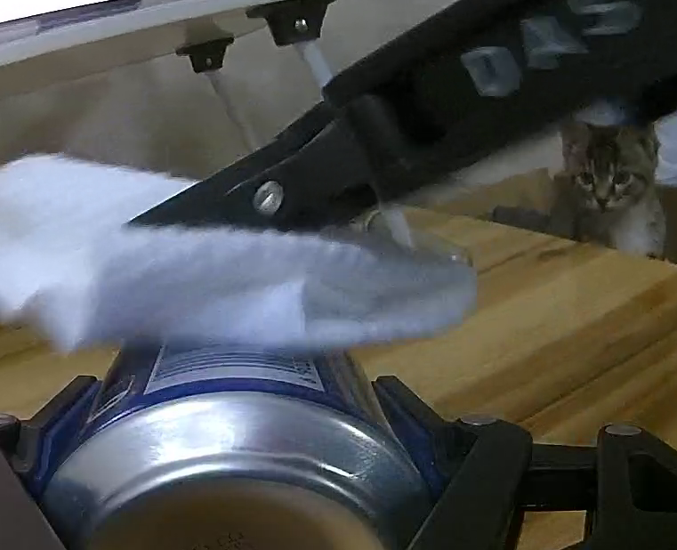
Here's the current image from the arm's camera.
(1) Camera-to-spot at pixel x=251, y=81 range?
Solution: 28.6 inches.
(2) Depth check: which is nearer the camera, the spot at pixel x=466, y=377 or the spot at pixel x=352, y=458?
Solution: The spot at pixel x=352, y=458.
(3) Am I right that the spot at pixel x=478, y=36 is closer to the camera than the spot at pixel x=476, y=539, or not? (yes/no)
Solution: No.
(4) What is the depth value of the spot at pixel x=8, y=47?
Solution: 11.7 inches.
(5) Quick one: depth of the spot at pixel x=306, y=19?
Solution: 14.8 inches.
